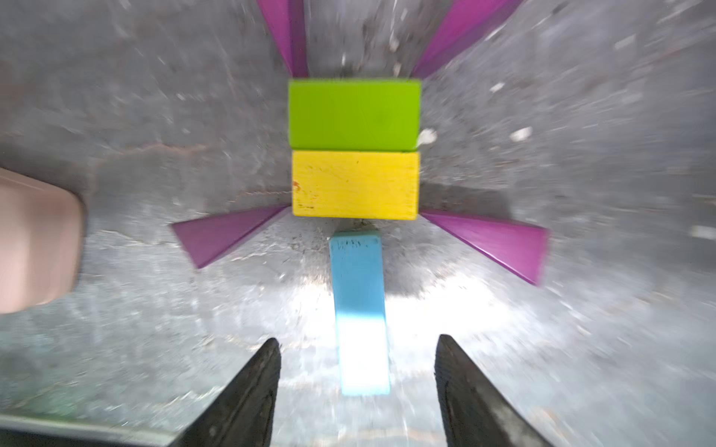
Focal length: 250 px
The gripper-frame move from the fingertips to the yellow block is 0 centimetres to the left, 5 centimetres up and 5 centimetres forward.
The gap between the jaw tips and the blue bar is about 4 centimetres.
